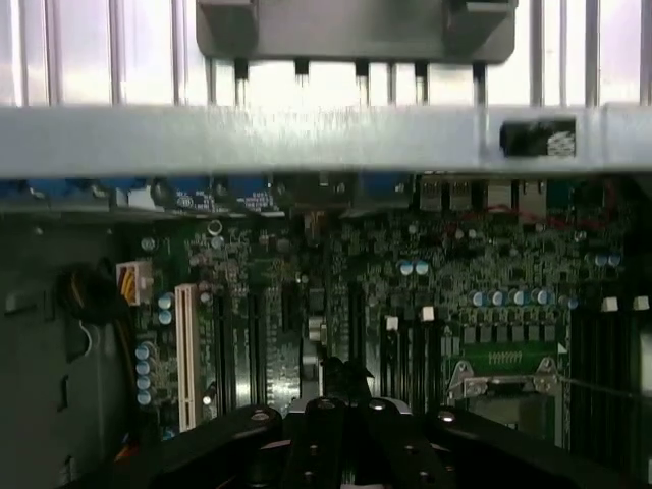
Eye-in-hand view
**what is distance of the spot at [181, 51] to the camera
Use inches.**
Looks like 10.3 in.

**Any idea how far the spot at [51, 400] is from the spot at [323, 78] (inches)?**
Estimated: 9.3 in.

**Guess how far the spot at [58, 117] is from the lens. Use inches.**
3.6 in from the camera.

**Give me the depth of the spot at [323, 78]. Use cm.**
Estimated at 26.6 cm.

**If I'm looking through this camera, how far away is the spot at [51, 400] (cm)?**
Depth: 17.6 cm.

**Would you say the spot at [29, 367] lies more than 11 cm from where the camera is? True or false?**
True

